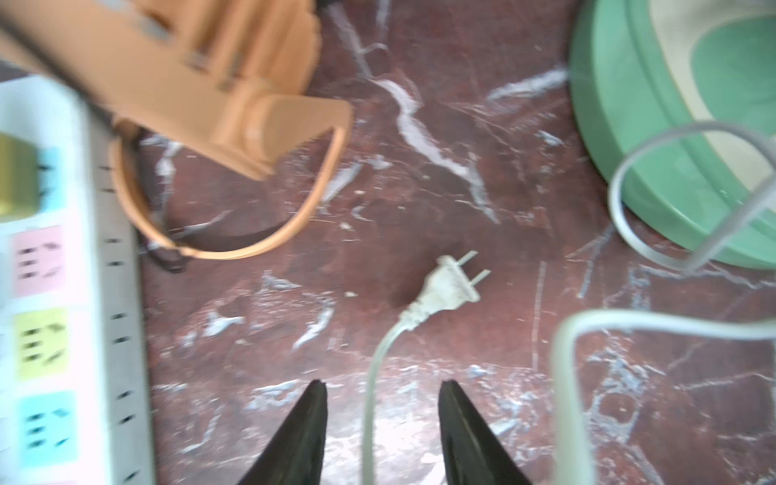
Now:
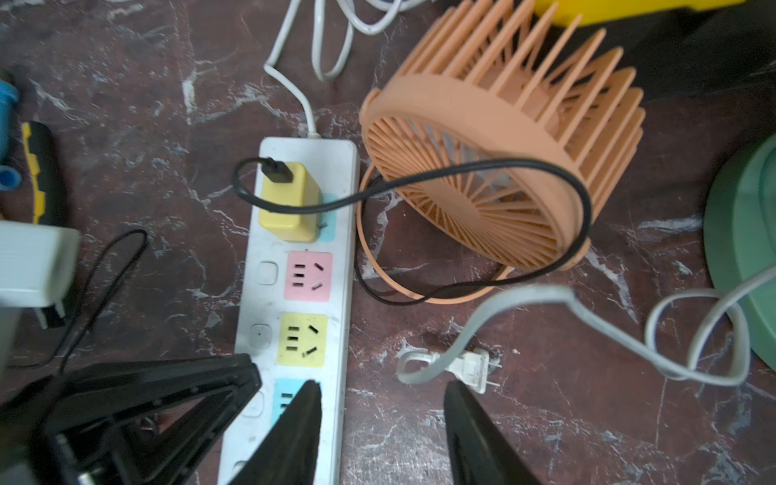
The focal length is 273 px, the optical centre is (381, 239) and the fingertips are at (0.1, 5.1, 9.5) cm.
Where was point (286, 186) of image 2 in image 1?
out of view
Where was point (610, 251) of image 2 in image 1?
[454, 140]
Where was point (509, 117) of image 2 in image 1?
out of view
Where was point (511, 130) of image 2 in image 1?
out of view
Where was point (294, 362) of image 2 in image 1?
[38, 374]
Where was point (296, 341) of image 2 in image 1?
[36, 348]
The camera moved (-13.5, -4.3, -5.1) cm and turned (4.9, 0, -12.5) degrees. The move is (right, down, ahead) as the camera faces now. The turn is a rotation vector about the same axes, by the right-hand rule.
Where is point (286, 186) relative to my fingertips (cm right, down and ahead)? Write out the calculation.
In image 1: out of view, so can't triangulate
Depth by eye ~ 16.4 cm
Right of the camera ~ -5.7 cm
Down from the camera ~ -3.0 cm
From the fingertips = (right, down, depth) - fingertips = (-5.7, -3.0, 16.4) - (0.1, 5.1, 9.5) = (-5.8, -8.1, 6.9) cm
Would the fingertips close on that exact spot? no
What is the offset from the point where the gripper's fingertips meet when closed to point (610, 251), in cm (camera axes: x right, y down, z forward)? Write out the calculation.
In image 1: (454, 140)
Lens distortion: small
Corrected for the turn = (454, 140) rotated by (-4.9, 0, 12.5) degrees = (469, 183)
Shift in x = 469 - 610 = -141 px
Pixels from centre = 469 - 381 = 88 px
Depth = (focal length * move right - pixels from centre * move ahead) / shift = (273 * (-13.5) - 88 * (-5.1)) / (-141) = (-3685.5 - (-448.8)) / (-141) = -3236.7 / (-141) = 23.0 cm
Right of the camera = (x - centre x) * depth / focal length = (610 - 381) * 23.0 / 273 = 19.3 cm
Down from the camera = (y - centre y) * depth / focal length = (251 - 239) * 23.0 / 273 = 1.0 cm
From the fingertips = (right, down, depth) - fingertips = (19.3, 1.0, 23.0) - (0.1, 5.1, 9.5) = (19.2, -4.1, 13.5) cm
Would the fingertips close on that exact spot? no
